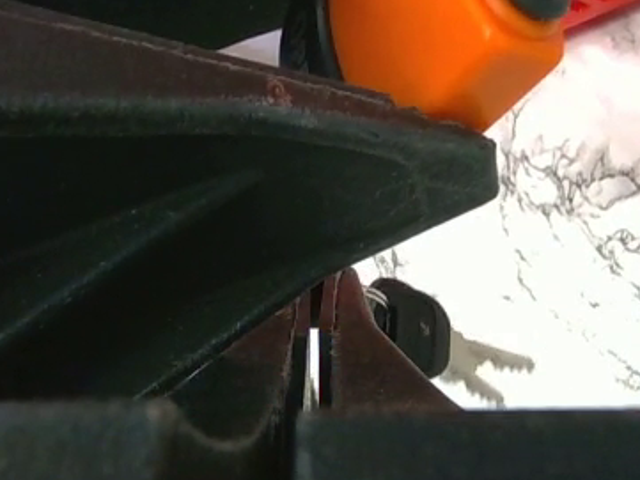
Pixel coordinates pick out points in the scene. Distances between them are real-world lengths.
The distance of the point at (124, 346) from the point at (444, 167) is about 0.05 meters.
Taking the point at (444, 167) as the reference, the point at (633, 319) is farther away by 0.17 meters.
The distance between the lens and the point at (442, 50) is 0.08 meters.
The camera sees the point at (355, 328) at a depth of 0.11 meters.
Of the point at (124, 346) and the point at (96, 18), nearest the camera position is the point at (124, 346).
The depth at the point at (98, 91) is 0.06 meters.
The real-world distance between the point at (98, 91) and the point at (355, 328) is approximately 0.06 meters.
